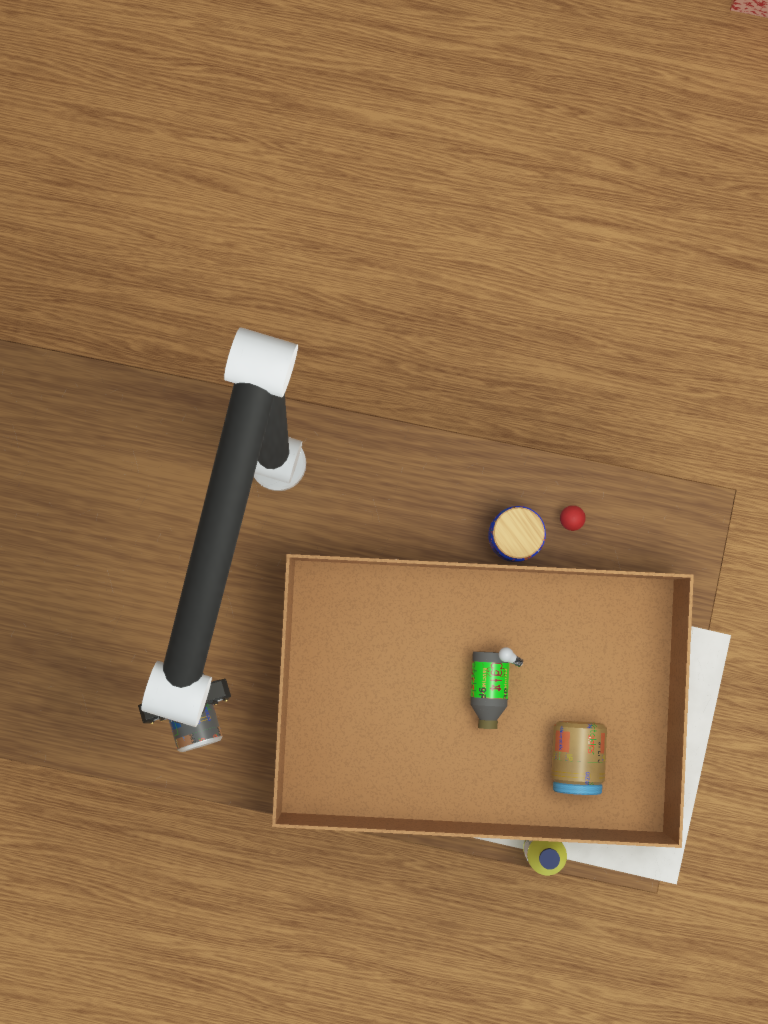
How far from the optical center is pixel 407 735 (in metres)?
3.026

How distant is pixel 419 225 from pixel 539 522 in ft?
3.802

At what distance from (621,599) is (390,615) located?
36.1 centimetres

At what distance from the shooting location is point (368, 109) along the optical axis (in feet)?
12.946

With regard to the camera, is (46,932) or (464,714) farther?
(46,932)

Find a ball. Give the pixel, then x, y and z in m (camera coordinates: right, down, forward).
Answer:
[572, 518], at (0.291, 0.010, 3.008)

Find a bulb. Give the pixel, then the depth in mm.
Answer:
(510, 657), 2961 mm

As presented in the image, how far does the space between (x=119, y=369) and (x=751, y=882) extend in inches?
66.66

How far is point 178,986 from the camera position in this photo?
3855mm

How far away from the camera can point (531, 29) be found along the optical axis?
395.4 centimetres

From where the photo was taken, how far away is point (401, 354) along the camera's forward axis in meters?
3.920

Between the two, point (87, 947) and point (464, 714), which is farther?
point (87, 947)

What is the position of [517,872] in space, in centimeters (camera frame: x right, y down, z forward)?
(26.5, 71.5, 386.5)

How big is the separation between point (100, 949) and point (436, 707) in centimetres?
119.1

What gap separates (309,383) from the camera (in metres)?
3.917

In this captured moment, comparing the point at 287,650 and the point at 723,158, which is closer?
the point at 287,650

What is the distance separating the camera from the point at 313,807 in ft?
9.910

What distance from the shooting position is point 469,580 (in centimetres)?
303.8

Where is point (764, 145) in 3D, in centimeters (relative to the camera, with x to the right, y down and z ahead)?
(76.9, -74.1, 394.0)
